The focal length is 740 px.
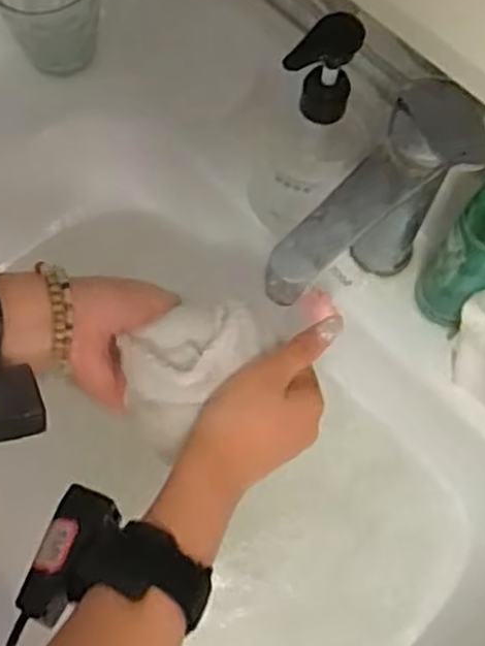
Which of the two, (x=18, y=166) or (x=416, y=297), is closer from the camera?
(x=416, y=297)

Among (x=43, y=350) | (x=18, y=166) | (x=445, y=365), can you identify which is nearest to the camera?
(x=43, y=350)

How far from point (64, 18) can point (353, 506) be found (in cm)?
43.6

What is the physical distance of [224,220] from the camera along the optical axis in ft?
2.067

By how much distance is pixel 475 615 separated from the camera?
54.2 centimetres

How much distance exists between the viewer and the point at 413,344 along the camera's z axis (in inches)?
22.43

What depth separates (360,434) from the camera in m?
0.603

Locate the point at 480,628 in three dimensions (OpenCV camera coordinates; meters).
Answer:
(0.168, 0.217, 0.536)

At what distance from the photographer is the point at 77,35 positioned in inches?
23.06

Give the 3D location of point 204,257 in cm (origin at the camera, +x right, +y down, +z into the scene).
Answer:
(-3.2, -5.6, 63.8)

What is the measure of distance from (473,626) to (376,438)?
0.150 metres

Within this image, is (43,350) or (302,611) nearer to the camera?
(43,350)

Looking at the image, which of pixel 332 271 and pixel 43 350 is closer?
pixel 43 350

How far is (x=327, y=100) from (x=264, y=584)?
353 mm

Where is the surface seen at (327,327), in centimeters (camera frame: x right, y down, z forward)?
(5.0, 0.3, 44.5)

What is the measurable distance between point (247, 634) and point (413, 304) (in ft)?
0.909

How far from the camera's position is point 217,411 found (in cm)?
40.9

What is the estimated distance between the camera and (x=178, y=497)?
39.4 cm

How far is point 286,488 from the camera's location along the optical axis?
58.7cm

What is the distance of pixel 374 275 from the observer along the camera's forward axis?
58.3cm

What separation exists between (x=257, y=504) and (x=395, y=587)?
0.120 meters

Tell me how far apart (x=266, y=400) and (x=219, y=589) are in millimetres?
216

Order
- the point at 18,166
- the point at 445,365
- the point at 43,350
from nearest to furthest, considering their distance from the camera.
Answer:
1. the point at 43,350
2. the point at 445,365
3. the point at 18,166
